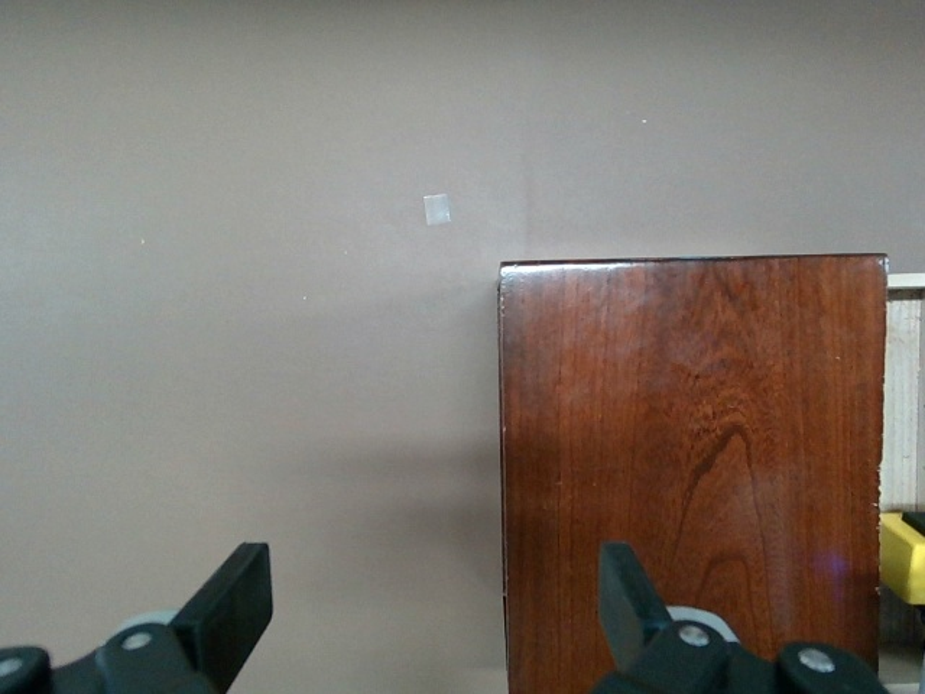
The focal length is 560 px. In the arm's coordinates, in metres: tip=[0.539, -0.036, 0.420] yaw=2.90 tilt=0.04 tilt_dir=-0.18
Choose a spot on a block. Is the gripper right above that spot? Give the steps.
Block: at (904, 558)
Going straight down, the gripper lands at: (475, 375)
Gap right in the image ≈ 0.327 m
Gap up in the image ≈ -0.121 m
Image right, in the arm's axes = (cos(yaw), sin(yaw)) = (cos(2.90), sin(2.90)) = (-0.971, 0.239)
Image up, in the arm's axes = (-sin(yaw), cos(yaw)) = (-0.239, -0.971)
Move = gap right * image right + gap up * image up = 0.327 * (-0.971, 0.239) + (-0.121) * (-0.239, -0.971) = (-0.289, 0.196) m
Goal = tip + move = (0.539, -0.036) + (-0.289, 0.196) = (0.250, 0.160) m
Distance to move = sqrt((-0.289)^2 + 0.196^2) = 0.349 m
Lined up (within 0.02 m)? 0.349 >= 0.02, so no
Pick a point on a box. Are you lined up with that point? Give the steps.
Box: at (694, 463)
Going straight down, the gripper lands at: (475, 375)
Gap right in the image ≈ 0.154 m
Gap up in the image ≈ -0.034 m
Image right, in the arm's axes = (cos(yaw), sin(yaw)) = (cos(2.90), sin(2.90)) = (-0.971, 0.239)
Image up, in the arm's axes = (-sin(yaw), cos(yaw)) = (-0.239, -0.971)
Move = gap right * image right + gap up * image up = 0.154 * (-0.971, 0.239) + (-0.034) * (-0.239, -0.971) = (-0.141, 0.070) m
Goal = tip + move = (0.539, -0.036) + (-0.141, 0.070) = (0.398, 0.034) m
Distance to move = sqrt((-0.141)^2 + 0.070^2) = 0.157 m
Lined up (within 0.02 m)? 0.157 >= 0.02, so no
